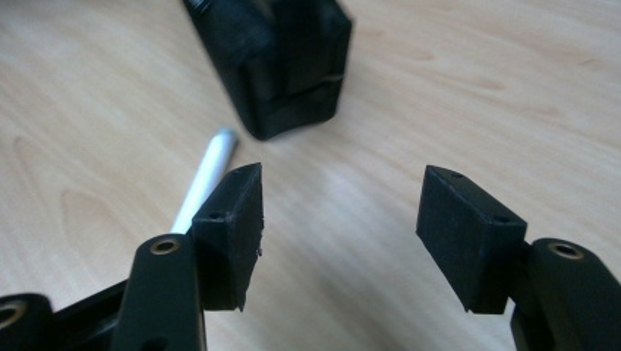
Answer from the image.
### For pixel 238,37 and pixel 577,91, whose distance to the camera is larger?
pixel 577,91

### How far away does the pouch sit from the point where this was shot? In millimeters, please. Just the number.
141

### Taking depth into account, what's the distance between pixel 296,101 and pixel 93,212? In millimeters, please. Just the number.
121

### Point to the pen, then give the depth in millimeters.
204,179, 164 mm

